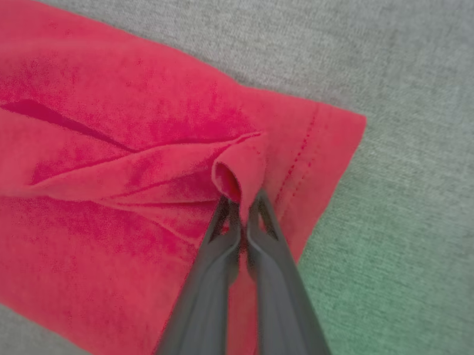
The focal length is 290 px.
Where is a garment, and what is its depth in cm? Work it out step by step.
Location: (60, 141)
Edges: (24, 314), (125, 32)
Size in pixels = √((125 − 24)² + (314 − 32)²) = 300 px
Actual size ≈ 13.4 cm
Distance from the camera = focal length × actual size ÷ size in pixels = 290 × 13.4 ÷ 300 = 13.0 cm
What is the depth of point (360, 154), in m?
0.107
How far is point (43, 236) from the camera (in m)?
0.126
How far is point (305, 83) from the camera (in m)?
0.113
